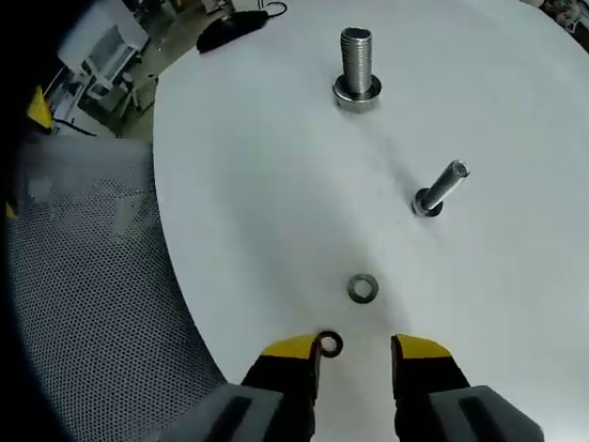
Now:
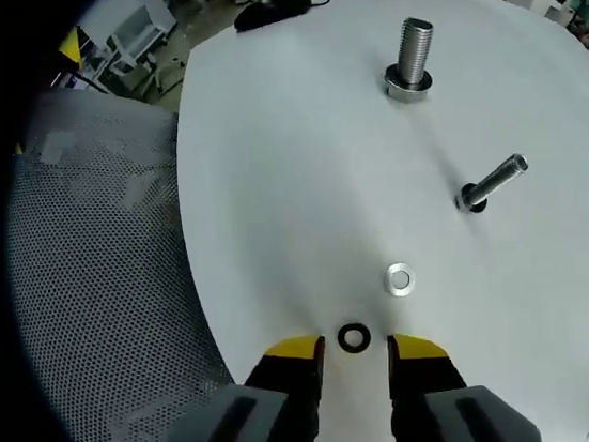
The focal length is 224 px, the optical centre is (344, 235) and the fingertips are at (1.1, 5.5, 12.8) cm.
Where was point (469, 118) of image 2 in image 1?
[424, 117]
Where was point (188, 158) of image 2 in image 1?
[166, 183]
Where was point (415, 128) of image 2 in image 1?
[368, 137]
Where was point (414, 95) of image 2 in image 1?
[364, 105]
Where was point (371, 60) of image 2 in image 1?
[325, 71]
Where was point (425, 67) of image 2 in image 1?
[373, 74]
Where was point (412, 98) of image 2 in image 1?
[362, 108]
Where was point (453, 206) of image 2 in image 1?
[410, 211]
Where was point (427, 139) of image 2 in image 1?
[379, 147]
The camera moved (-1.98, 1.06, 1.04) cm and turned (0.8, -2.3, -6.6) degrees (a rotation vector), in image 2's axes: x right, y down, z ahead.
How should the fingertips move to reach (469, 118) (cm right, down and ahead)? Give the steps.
Same point in image 1: (424, 117)
Lens distortion: too large to triangulate
Estimated depth ≈ 14.3 cm
Right of the camera ≈ 10.2 cm
Down from the camera ≈ -9.5 cm
Offset = (right, down, depth) − fingertips = (10.2, -9.5, 14.3) − (1.1, 5.5, 12.8) = (9.1, -15.0, 1.5) cm
Would the fingertips close on that exact spot? no
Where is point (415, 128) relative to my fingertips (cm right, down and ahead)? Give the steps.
Same point in image 1: (368, 137)
Lens distortion: too large to triangulate
Estimated depth ≈ 14.4 cm
Right of the camera ≈ 5.2 cm
Down from the camera ≈ -7.7 cm
Offset = (right, down, depth) − fingertips = (5.2, -7.7, 14.4) − (1.1, 5.5, 12.8) = (4.1, -13.2, 1.6) cm
Would the fingertips close on that exact spot? no
